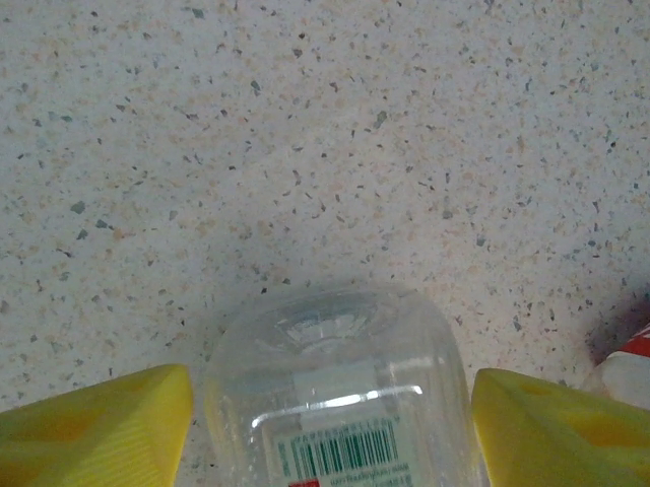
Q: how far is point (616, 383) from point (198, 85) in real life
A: 7.2 in
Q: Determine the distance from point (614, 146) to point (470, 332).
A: 4.0 in
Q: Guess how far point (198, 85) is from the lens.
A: 5.4 in
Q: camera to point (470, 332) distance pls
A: 6.0 in
